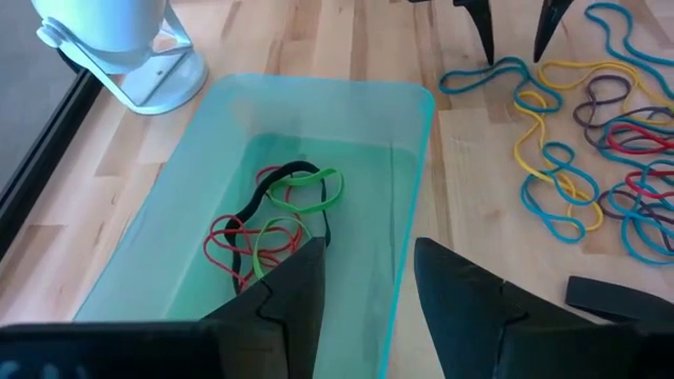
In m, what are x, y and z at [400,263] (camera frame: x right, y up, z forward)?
(0.044, -0.052, 0.248)

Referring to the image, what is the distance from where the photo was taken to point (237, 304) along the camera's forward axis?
0.06 meters

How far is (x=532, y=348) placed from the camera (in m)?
0.05

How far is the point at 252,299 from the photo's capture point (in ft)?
0.22

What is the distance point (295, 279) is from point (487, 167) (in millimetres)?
250

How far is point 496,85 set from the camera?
0.33 m

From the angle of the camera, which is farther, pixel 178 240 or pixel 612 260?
pixel 178 240

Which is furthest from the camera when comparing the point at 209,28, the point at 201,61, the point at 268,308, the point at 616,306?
the point at 209,28

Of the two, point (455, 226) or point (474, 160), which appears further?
point (474, 160)

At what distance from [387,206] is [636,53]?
28.3 centimetres

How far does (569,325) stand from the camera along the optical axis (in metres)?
0.06

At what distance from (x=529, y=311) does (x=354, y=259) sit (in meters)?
0.20

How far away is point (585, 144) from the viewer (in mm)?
280

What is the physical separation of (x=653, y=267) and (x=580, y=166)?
8.6cm

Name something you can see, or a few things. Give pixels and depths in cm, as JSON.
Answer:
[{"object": "shallow translucent green plastic bin", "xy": [411, 191], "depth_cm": 28.3}]

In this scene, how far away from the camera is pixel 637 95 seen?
0.30 metres

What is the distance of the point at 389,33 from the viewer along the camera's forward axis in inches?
15.35

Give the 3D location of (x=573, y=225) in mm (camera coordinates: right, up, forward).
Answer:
(171, -24, 248)
